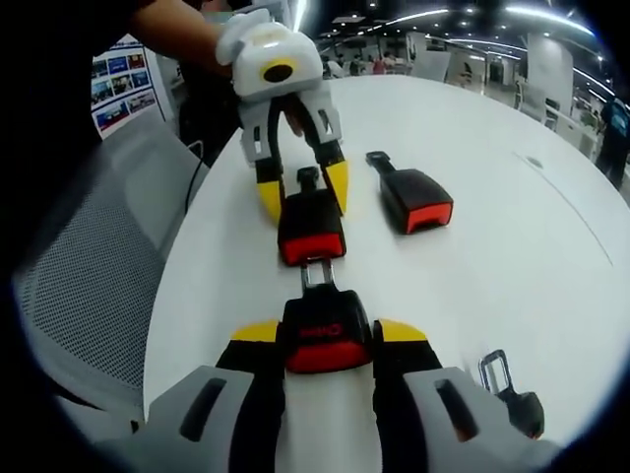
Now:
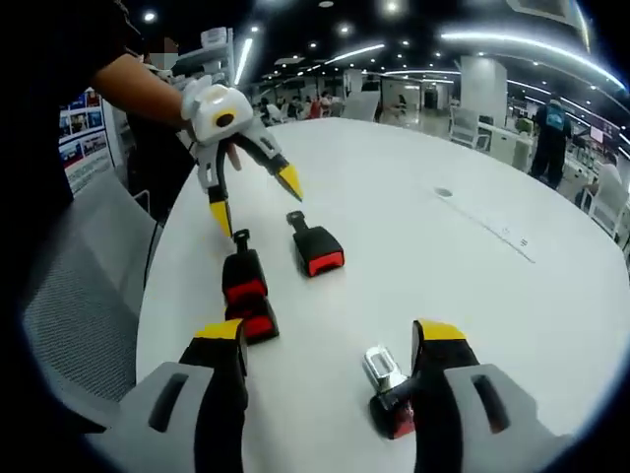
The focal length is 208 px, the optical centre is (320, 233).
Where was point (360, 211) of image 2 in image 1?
[455, 162]
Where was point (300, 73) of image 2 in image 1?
[361, 32]
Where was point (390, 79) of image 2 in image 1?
[454, 46]
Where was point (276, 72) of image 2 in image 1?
[335, 30]
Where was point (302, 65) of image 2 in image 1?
[362, 24]
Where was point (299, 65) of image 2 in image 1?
[359, 24]
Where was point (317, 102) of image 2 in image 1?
[380, 62]
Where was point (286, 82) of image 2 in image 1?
[347, 41]
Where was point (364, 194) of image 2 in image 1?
[455, 146]
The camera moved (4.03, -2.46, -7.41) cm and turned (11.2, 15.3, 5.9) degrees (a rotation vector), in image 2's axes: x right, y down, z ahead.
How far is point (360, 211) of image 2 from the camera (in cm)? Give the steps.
Same point in image 1: (455, 162)
Lens distortion: too large to triangulate
Depth ≈ 37.5 cm
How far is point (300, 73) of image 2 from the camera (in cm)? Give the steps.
Same point in image 1: (361, 32)
Lens distortion: too large to triangulate
Depth ≈ 484.7 cm
